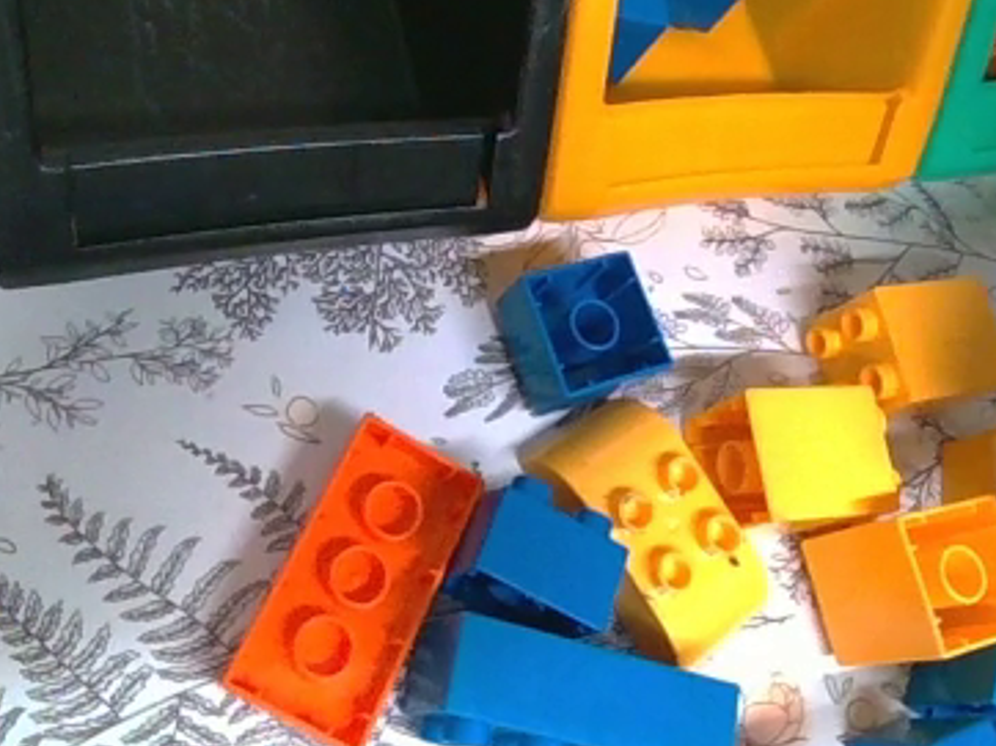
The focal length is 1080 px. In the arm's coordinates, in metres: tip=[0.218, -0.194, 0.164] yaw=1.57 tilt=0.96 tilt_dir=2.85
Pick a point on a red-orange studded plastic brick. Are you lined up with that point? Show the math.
Red-orange studded plastic brick: pixel (320, 656)
Where the gripper would land, going straight down: (244, 709)
Error right in the picture ≈ 0.015 m
Error up in the picture ≈ 0.010 m
Picture right, in the arm's axes = (cos(yaw), sin(yaw)) = (cos(1.57), sin(1.57)) = (0.001, 1.000)
Picture up, in the arm's axes = (-sin(yaw), cos(yaw)) = (-1.000, 0.001)
Move = error right × picture right + error up × picture up = 0.015 × (0.001, 1.000) + 0.010 × (-1.000, 0.001) = (-0.010, 0.015) m
Target = tip + move = (0.218, -0.194) + (-0.010, 0.015) = (0.208, -0.179) m
Length of the move = √((-0.010)² + 0.015²) = 0.018 m
Lined up (within 0.02 m)? 0.018 < 0.02, so yes
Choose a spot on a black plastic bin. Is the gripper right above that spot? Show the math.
Black plastic bin: pixel (312, 56)
Where the gripper would land, going straight down: (244, 709)
Error right in the picture ≈ 0.004 m
Error up in the picture ≈ 0.160 m
Picture right, in the arm's axes = (cos(yaw), sin(yaw)) = (cos(1.57), sin(1.57)) = (0.001, 1.000)
Picture up, in the arm's axes = (-sin(yaw), cos(yaw)) = (-1.000, 0.001)
Move = error right × picture right + error up × picture up = 0.004 × (0.001, 1.000) + 0.160 × (-1.000, 0.001) = (-0.160, 0.004) m
Target = tip + move = (0.218, -0.194) + (-0.160, 0.004) = (0.058, -0.190) m
Length of the move = √((-0.160)² + 0.004²) = 0.160 m
Lined up (within 0.02 m)? 0.160 ≥ 0.02, so no
